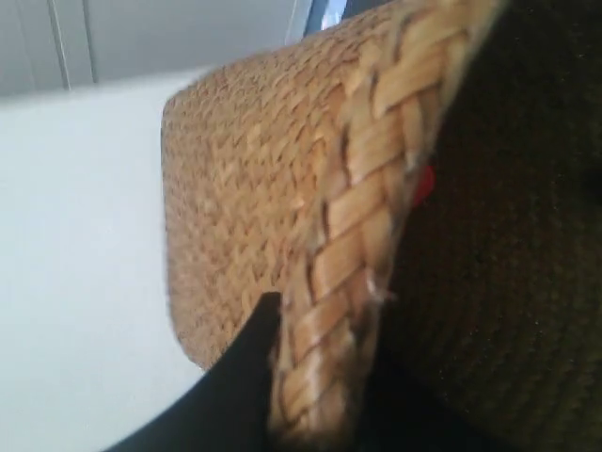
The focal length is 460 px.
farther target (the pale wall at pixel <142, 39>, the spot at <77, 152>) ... the pale wall at pixel <142, 39>
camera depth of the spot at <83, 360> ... 422 mm
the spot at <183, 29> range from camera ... 934 mm
